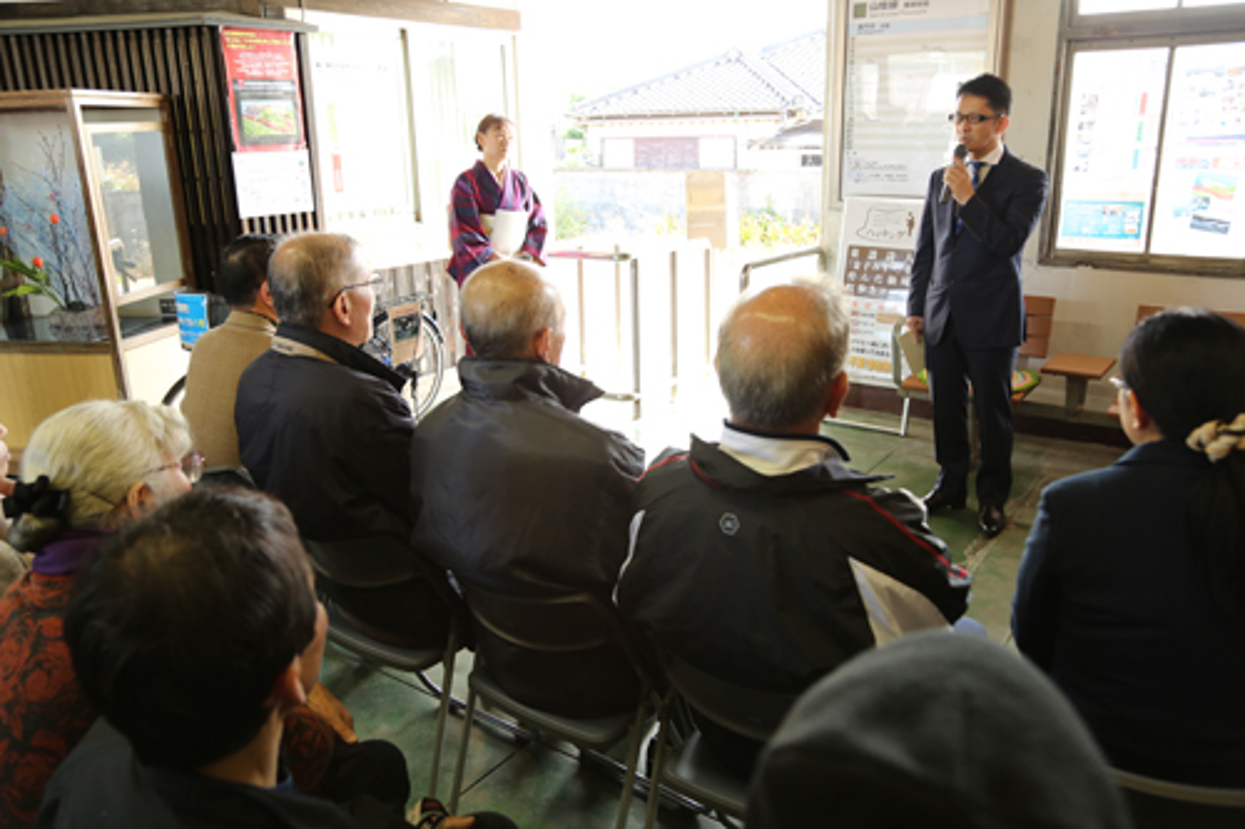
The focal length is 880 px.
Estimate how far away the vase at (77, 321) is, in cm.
393.6
